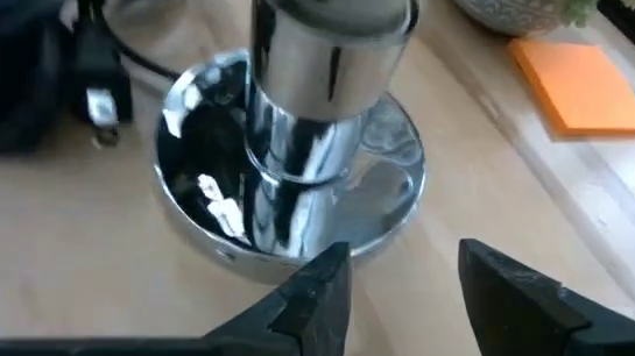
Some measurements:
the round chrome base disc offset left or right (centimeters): 6 left
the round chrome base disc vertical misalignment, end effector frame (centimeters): 2 up
